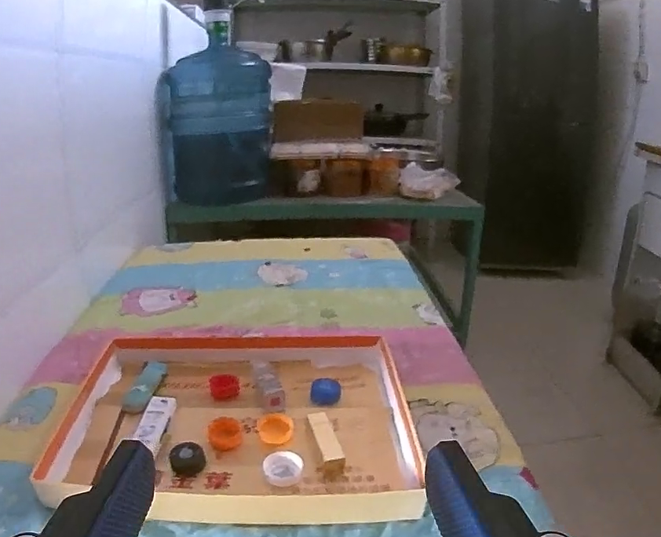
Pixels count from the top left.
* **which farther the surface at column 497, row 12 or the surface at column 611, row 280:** The surface at column 611, row 280
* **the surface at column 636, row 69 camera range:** 1.83 m
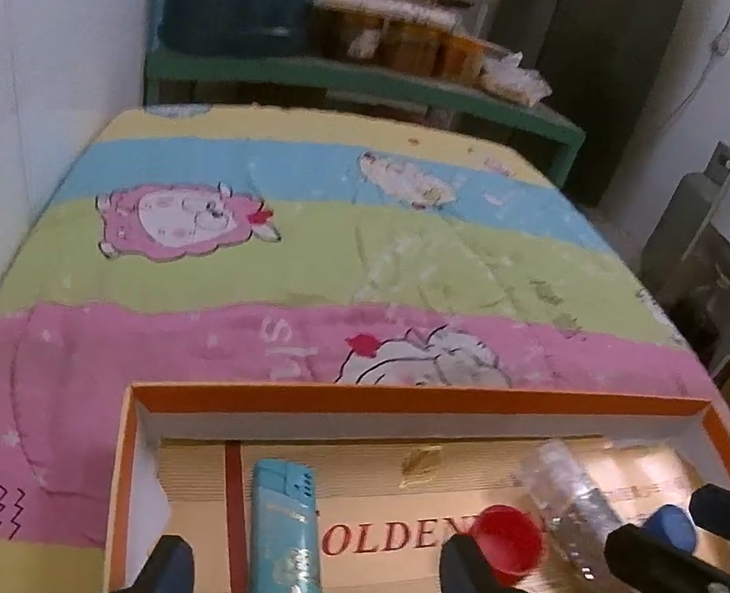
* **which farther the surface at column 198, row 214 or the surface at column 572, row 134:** The surface at column 572, row 134
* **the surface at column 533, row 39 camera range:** 1.64 m
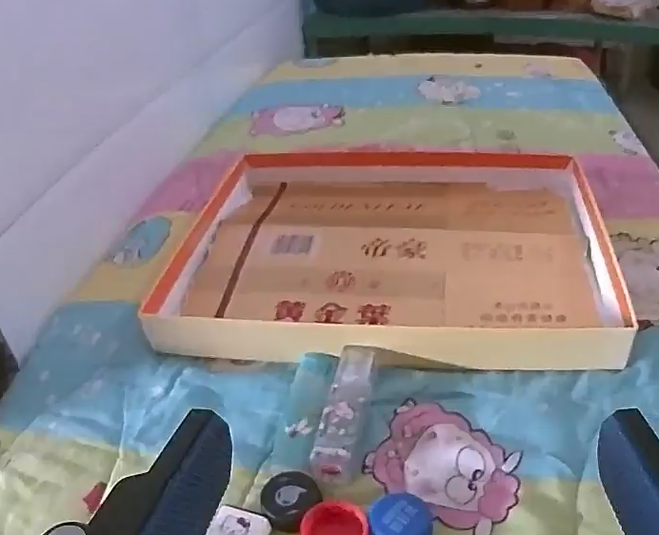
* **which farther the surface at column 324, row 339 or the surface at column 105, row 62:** The surface at column 105, row 62
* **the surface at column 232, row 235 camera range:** 0.47 m
